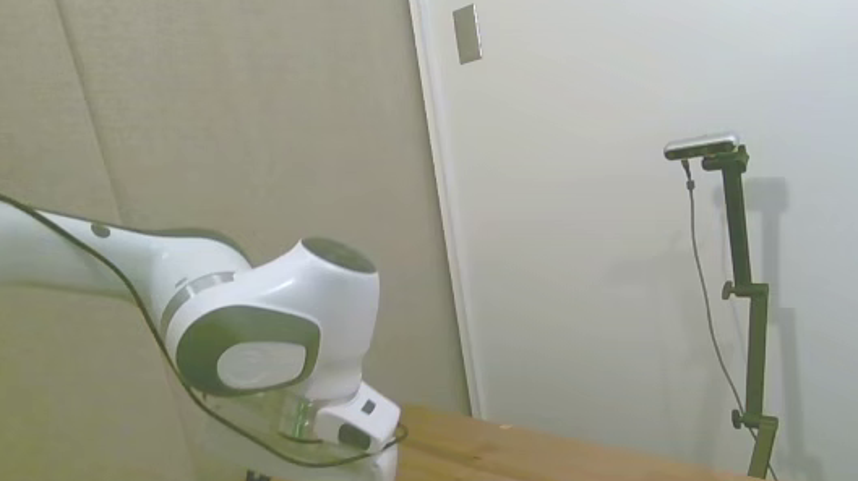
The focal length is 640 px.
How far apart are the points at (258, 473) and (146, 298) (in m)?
0.215
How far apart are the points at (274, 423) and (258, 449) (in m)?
0.061
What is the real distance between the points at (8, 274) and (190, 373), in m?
0.141
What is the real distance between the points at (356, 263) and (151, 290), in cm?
17.5
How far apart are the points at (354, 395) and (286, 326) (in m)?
0.122
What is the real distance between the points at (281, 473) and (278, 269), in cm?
23.2
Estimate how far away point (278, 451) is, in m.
0.641
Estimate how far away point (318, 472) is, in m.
0.644
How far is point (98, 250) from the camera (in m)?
0.515
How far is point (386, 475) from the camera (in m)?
0.629
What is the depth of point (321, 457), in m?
0.640
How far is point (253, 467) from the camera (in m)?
0.654
